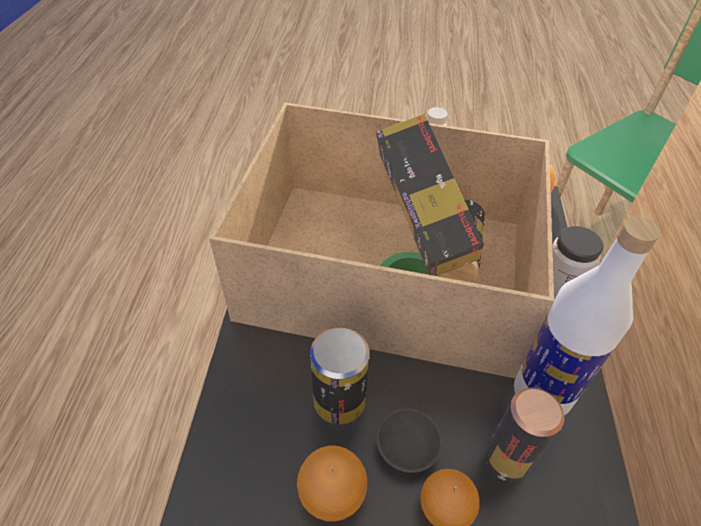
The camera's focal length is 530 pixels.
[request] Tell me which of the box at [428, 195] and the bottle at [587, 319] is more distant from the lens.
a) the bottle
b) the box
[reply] b) the box
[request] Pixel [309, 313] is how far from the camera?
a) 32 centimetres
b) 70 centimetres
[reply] b) 70 centimetres
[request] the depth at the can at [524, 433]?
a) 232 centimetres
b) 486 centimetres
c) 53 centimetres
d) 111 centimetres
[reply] c) 53 centimetres
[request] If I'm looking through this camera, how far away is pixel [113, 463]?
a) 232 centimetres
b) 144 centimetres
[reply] b) 144 centimetres
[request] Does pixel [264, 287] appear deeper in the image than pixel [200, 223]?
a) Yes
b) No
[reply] b) No
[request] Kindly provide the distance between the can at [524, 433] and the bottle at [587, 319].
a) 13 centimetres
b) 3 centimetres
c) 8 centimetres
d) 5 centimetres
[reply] a) 13 centimetres
